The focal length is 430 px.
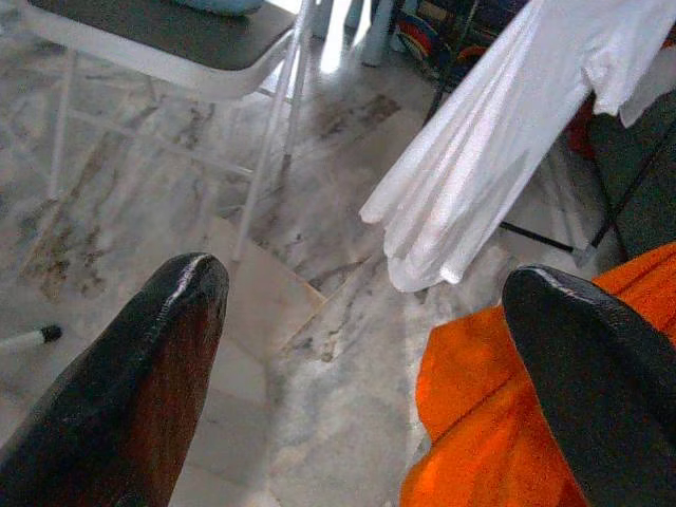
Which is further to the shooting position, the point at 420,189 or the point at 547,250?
the point at 547,250

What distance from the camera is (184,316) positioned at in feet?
0.238

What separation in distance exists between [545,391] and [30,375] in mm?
806

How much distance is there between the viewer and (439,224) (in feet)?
2.216

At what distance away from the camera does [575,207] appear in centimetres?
132.6

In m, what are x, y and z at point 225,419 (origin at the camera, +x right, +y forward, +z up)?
(-0.190, 0.709, -0.277)

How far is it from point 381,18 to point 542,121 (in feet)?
3.588

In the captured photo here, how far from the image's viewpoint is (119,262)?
32.70 inches

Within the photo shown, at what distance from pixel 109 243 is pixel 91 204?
0.378ft

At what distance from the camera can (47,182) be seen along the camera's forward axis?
0.907 meters

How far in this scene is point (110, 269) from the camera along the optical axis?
817 millimetres

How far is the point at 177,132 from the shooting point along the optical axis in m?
1.092

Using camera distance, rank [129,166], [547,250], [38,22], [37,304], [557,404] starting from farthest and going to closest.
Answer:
[547,250] > [129,166] > [37,304] > [38,22] > [557,404]

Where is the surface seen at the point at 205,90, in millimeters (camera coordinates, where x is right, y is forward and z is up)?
(-201, 636, 243)

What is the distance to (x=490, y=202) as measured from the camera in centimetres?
68.5

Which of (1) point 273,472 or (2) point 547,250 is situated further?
(2) point 547,250

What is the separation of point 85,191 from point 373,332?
0.681 metres

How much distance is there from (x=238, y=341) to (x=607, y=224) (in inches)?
37.99

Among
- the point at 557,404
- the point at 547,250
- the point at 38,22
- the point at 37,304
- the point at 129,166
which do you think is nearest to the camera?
the point at 557,404

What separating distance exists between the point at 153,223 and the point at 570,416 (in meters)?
0.937

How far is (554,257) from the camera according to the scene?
1.168m

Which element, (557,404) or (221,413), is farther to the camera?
(221,413)

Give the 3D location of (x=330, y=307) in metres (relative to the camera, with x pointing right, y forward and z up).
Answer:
(-0.021, 0.888, -0.113)
